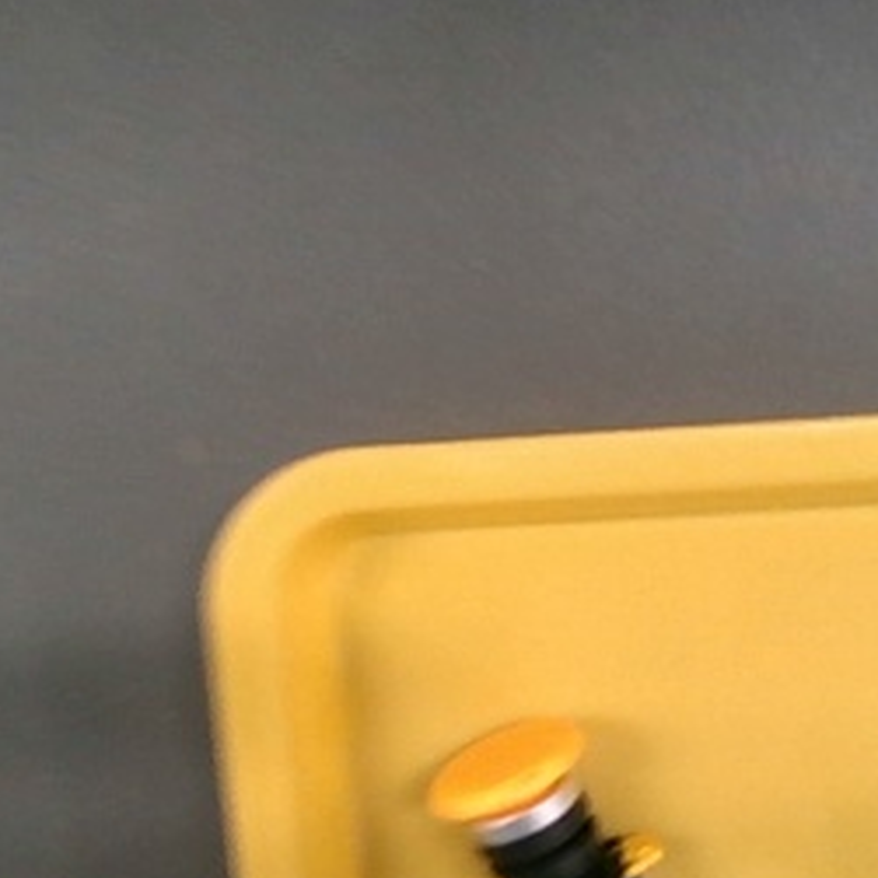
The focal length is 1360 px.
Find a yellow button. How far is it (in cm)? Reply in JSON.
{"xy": [512, 767], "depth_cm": 31.8}
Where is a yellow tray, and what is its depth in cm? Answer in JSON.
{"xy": [848, 645], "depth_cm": 33.5}
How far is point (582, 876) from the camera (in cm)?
32.0
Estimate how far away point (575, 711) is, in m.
0.343
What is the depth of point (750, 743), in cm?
34.2
